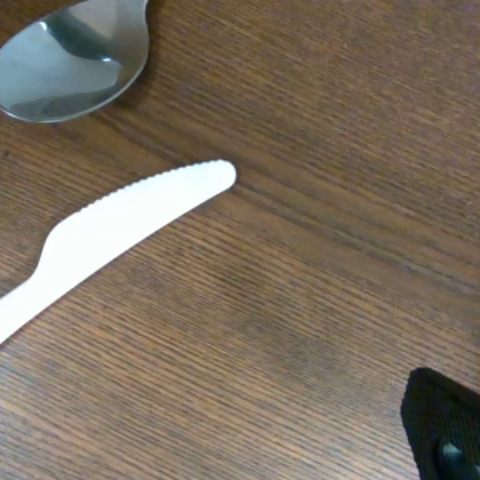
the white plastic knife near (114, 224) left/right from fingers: left: 32 millimetres
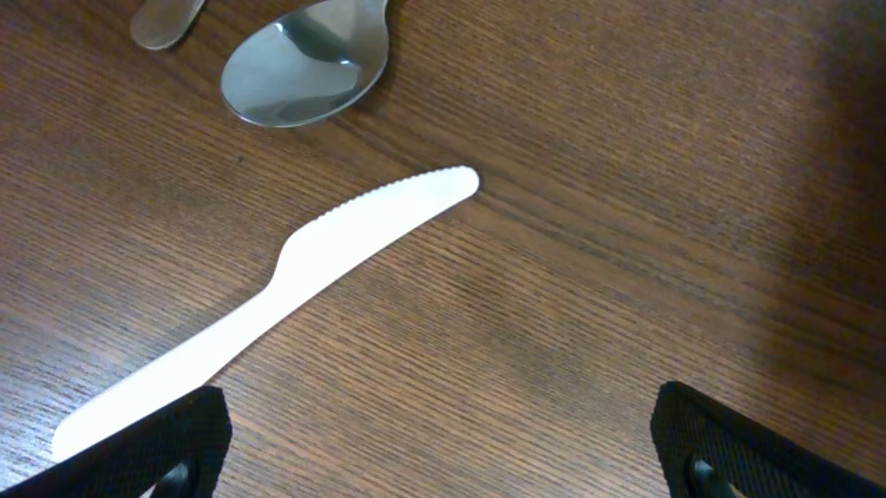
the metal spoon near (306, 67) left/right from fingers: left: 46 millimetres
